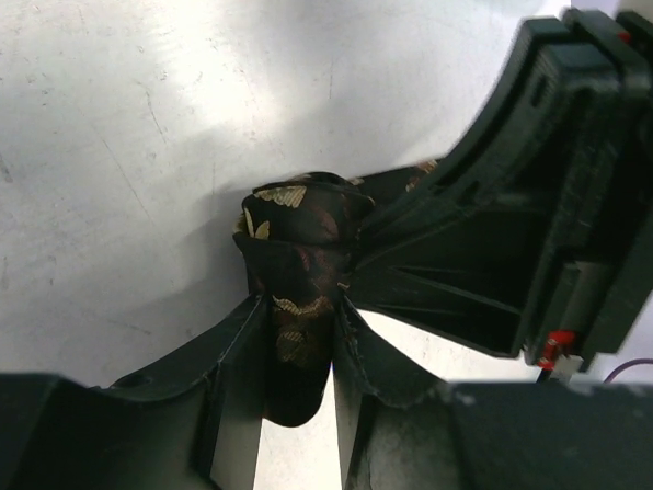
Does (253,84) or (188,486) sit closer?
(188,486)

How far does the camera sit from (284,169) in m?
0.194

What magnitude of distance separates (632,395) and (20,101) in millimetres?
150

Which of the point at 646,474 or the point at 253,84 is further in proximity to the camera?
the point at 253,84

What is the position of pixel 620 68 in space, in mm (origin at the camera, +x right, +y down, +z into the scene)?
(65, -39, 96)

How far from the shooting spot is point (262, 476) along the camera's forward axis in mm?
193

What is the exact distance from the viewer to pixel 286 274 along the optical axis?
5.04 inches

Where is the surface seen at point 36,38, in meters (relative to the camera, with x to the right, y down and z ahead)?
(-0.084, -0.060, 0.122)

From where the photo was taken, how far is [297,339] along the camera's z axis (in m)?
0.132

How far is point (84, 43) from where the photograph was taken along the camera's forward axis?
131mm

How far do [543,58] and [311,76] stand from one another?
0.119 meters

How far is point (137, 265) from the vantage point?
147mm

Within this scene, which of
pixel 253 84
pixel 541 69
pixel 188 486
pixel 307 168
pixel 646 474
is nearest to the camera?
pixel 646 474

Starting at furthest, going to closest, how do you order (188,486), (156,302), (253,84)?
1. (253,84)
2. (156,302)
3. (188,486)

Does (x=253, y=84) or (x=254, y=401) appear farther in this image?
(x=253, y=84)

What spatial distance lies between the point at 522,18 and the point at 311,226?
1.238 ft

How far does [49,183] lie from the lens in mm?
126

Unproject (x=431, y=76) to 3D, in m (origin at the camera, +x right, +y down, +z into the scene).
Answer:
(0.068, -0.110, 0.283)

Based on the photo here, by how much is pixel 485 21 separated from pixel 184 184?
11.58 inches

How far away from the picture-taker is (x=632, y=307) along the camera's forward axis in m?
0.120

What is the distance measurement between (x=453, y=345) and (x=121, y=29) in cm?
28.8

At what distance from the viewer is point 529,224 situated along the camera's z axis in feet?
0.445

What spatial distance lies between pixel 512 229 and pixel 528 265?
0.041ft
